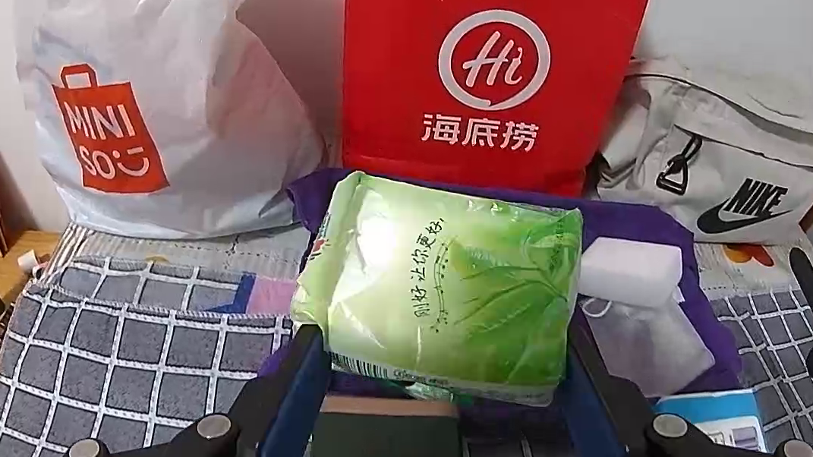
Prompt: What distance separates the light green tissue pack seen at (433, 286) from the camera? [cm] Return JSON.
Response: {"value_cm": 11}

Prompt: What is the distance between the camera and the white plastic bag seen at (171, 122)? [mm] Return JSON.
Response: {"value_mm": 252}

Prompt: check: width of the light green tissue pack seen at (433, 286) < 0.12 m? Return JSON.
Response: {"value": true}

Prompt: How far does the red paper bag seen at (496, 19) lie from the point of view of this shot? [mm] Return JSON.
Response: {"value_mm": 314}

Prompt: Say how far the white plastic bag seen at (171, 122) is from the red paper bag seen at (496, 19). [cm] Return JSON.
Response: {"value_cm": 23}

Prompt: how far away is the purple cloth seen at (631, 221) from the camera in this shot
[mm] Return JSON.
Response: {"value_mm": 429}

